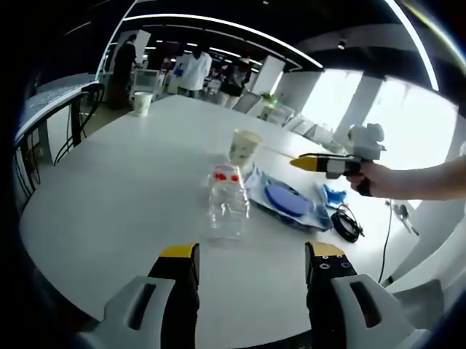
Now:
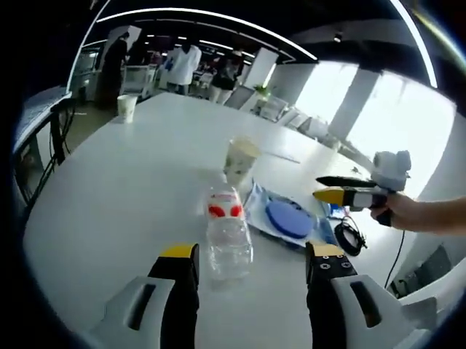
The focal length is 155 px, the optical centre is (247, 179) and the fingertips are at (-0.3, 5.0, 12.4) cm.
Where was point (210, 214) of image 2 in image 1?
[213, 180]
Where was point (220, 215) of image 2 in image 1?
[222, 179]
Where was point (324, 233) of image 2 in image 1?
[319, 215]
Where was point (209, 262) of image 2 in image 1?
[210, 223]
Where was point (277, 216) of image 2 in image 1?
[274, 195]
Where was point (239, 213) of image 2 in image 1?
[239, 180]
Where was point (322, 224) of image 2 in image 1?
[318, 208]
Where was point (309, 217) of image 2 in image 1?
[306, 201]
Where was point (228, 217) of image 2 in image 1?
[229, 181]
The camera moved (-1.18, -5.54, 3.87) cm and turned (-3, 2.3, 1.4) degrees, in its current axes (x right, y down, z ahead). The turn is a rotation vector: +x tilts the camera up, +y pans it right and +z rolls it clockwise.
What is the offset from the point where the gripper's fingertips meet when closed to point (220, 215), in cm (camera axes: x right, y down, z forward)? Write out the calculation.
Same point in image 1: (222, 179)
Lens distortion: small
With the camera's turn undone = (222, 179) rotated by (3, -2.3, -1.4) degrees = (215, 172)
Shift in y = 172 - 215 = -43 px
Pixels from centre = 172 - 179 = -7 px
Depth = (focal length * move down - pixels from centre * move ahead) / shift = (155 * (-5.54) - (-7) * 3.87) / (-43) = (-858.7 - (-27.09)) / (-43) = -831.61 / (-43) = 19.3 cm
Right of the camera ≈ -3.5 cm
Down from the camera ≈ 4.6 cm
From the fingertips = (right, down, depth) - fingertips = (-3.5, 4.6, 19.3) - (-0.3, 5.0, 12.4) = (-3.2, -0.4, 6.9) cm
Between the fingers? no
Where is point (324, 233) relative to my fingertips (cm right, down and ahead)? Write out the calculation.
Same point in image 1: (319, 215)
Lens distortion: too large to triangulate
Depth ≈ 29.1 cm
Right of the camera ≈ 16.6 cm
Down from the camera ≈ 11.8 cm
From the fingertips = (right, down, depth) - fingertips = (16.6, 11.8, 29.1) - (-0.3, 5.0, 12.4) = (16.9, 6.8, 16.7) cm
Between the fingers? no
